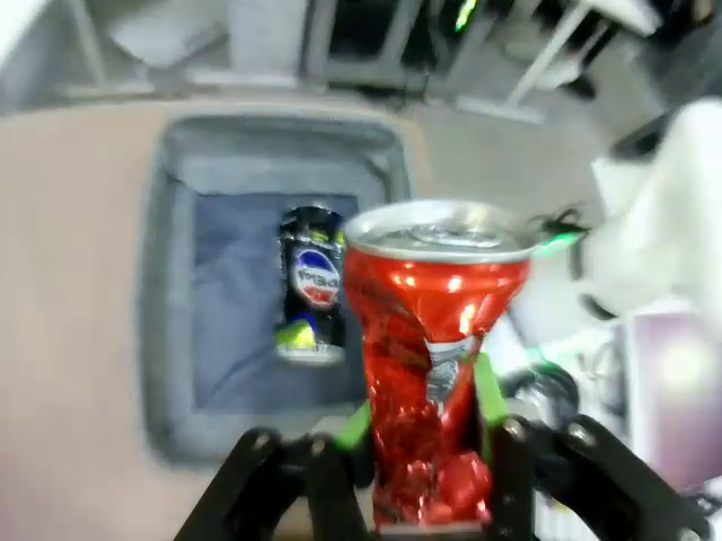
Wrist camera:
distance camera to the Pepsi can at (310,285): 13.0 in
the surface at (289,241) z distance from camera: 13.5 in
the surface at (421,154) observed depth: 18.5 in
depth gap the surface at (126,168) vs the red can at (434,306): 11.1 in
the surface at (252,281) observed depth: 14.4 in
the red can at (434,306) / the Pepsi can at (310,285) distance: 9.5 in
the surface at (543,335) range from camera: 20.7 in
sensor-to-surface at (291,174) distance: 15.6 in
